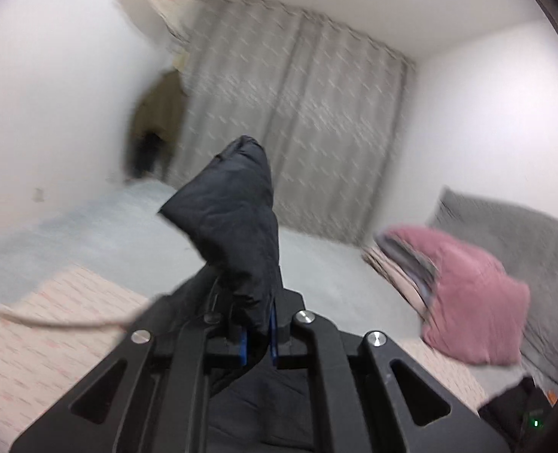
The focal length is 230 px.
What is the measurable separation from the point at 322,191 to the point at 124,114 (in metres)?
2.053

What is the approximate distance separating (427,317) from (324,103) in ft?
6.892

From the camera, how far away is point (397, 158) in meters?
2.293

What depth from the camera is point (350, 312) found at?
0.688 m

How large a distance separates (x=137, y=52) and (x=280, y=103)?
1.430 metres

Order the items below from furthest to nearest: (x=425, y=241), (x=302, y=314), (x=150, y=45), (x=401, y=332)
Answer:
(x=150, y=45) → (x=425, y=241) → (x=401, y=332) → (x=302, y=314)

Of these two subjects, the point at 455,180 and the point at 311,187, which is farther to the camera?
the point at 311,187

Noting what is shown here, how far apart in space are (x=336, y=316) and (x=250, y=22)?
262.3cm

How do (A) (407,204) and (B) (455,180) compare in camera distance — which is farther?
(A) (407,204)

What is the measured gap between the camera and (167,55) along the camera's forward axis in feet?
5.490

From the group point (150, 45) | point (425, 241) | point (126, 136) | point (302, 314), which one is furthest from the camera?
point (126, 136)

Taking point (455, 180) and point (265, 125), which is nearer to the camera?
point (455, 180)

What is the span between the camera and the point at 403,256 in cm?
107.6

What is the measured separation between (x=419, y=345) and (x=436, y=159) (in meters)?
1.748

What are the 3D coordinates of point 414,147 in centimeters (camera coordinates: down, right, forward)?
(-78.2, 141.1, 201.1)

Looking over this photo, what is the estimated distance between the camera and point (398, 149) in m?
2.276

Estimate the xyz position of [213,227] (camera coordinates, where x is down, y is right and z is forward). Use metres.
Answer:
(0.000, -0.022, 0.076)

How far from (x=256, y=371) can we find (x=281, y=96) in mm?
2265

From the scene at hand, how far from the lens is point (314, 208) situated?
2.426 metres

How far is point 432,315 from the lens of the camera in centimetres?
63.7

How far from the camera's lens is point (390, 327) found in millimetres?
657

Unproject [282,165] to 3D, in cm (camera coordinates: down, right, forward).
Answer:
(-60.5, 3.8, 225.0)

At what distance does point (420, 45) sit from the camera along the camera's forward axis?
1.567 metres
